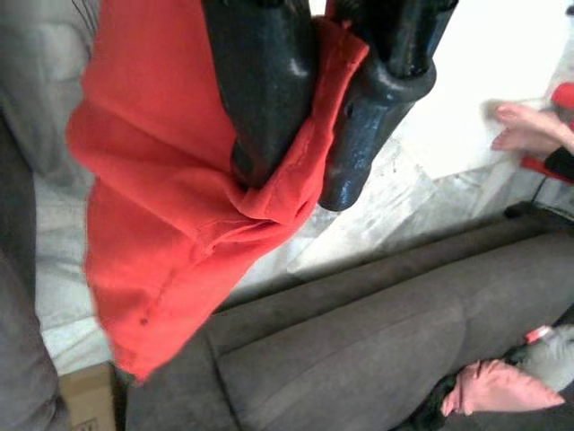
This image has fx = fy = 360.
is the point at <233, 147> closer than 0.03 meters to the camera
no

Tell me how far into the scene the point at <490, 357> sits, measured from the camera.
1.179 meters

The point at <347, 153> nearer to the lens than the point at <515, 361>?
yes

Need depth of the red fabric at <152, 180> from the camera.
0.107 meters

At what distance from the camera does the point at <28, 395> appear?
0.252 meters

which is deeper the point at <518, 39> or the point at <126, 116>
the point at <518, 39>

